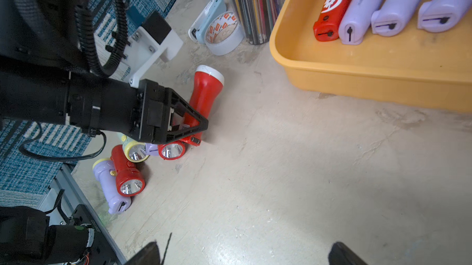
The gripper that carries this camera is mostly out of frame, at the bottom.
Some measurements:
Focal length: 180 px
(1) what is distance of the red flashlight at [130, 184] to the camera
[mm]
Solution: 337 mm
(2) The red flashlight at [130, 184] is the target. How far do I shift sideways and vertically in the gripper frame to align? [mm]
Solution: Left 222 mm, down 109 mm
